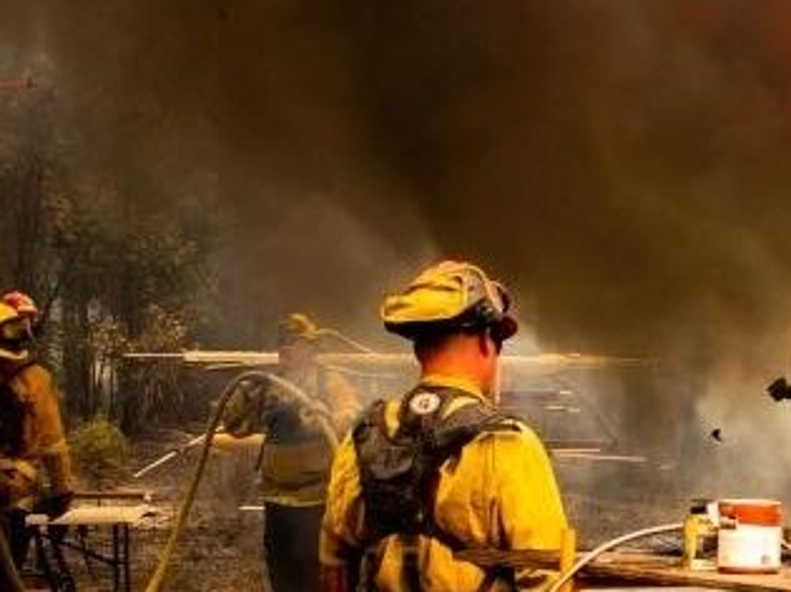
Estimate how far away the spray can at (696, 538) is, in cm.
351.0
